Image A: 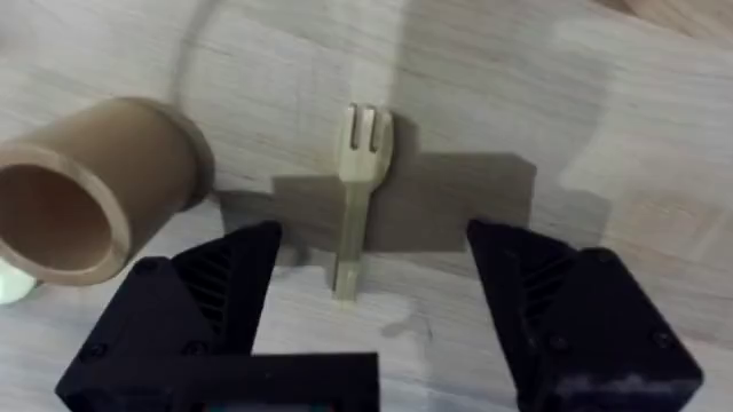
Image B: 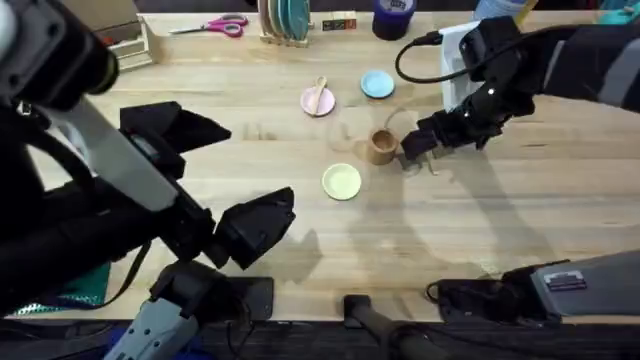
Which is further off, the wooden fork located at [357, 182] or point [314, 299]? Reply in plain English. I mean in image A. Between the wooden fork located at [357, 182] and point [314, 299], the greater distance from the camera belongs to point [314, 299].
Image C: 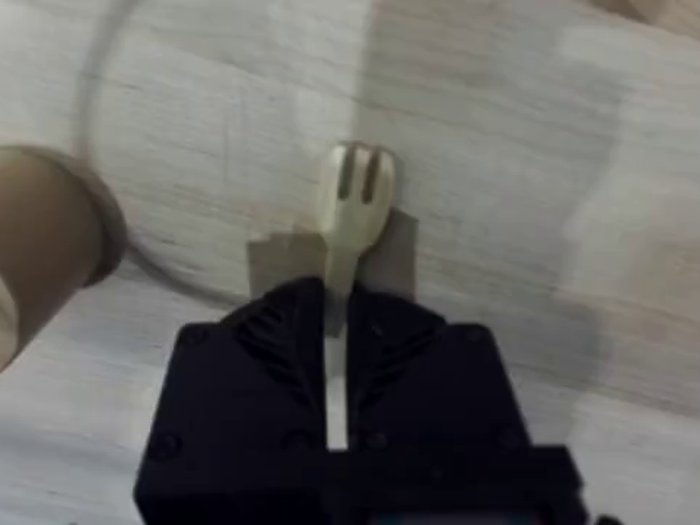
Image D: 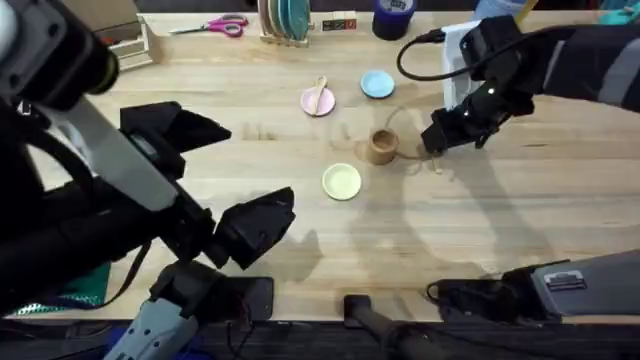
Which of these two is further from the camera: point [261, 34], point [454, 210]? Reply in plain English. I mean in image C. Of the pair point [261, 34] and point [454, 210], the one farther out is point [454, 210].
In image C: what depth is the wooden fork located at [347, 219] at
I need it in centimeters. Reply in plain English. From where the picture was taken, the wooden fork located at [347, 219] is about 20.0 cm away.
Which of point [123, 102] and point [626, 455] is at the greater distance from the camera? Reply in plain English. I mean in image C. Comparing point [123, 102] with point [626, 455], the object at greater depth is point [626, 455].
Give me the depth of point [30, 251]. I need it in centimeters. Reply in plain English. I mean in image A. By my estimate, point [30, 251] is 15.6 cm from the camera.
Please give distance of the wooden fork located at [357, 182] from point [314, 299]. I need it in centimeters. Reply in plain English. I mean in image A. In the real scene, the wooden fork located at [357, 182] and point [314, 299] are separated by 7.9 cm, point to point.
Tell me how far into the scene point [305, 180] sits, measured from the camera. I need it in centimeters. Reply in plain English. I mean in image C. Point [305, 180] lies at roughly 18.4 cm from the camera.
